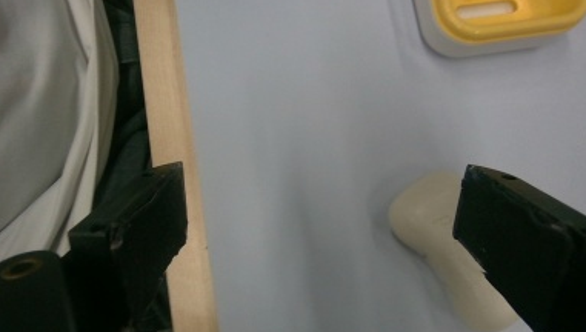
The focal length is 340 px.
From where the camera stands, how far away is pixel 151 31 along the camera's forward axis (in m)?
0.241

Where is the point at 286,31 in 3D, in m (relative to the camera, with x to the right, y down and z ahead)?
(-0.004, -0.092, 0.227)

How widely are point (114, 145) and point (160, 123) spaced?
0.058 m

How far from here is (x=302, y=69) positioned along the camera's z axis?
0.734ft

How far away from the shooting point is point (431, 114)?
0.224 metres

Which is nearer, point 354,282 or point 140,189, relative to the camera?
point 140,189

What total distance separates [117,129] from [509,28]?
0.278 m

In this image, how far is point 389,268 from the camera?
8.28 inches

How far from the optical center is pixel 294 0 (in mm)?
230

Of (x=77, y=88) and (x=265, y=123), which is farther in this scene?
(x=77, y=88)

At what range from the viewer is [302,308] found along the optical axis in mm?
205

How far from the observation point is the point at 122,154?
261mm

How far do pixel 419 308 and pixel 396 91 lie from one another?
14.0cm

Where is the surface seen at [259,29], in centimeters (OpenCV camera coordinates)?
(-2.3, -9.2, 22.6)

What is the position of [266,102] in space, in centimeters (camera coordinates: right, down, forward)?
(-1.7, -4.2, 22.0)

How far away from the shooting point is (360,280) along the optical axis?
208 mm

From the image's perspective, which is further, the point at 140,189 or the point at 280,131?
the point at 280,131

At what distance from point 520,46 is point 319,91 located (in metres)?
0.132

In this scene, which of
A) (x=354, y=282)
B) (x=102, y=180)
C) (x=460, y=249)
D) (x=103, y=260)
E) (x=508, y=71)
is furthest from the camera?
(x=102, y=180)

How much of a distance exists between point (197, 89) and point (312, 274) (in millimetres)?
140

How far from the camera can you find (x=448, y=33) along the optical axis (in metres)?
0.198

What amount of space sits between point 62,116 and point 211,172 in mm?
126

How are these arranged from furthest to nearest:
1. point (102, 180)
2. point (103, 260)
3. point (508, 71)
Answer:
point (102, 180) > point (508, 71) > point (103, 260)
